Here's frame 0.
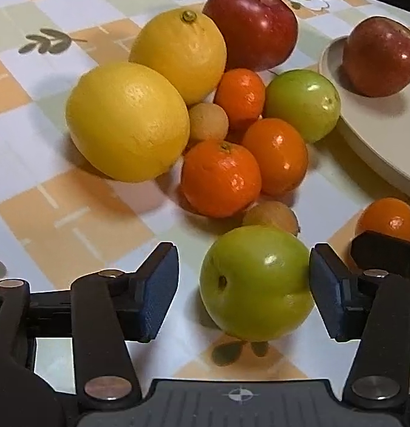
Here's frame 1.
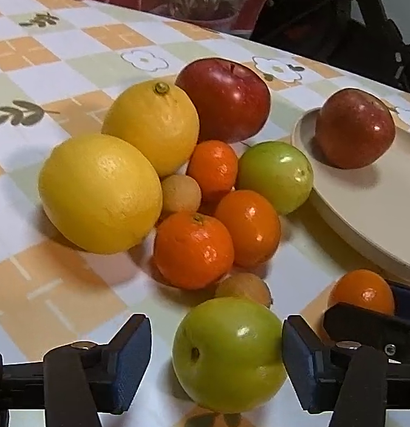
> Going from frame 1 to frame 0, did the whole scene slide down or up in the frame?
up
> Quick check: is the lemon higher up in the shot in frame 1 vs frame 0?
no
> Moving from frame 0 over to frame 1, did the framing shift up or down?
up
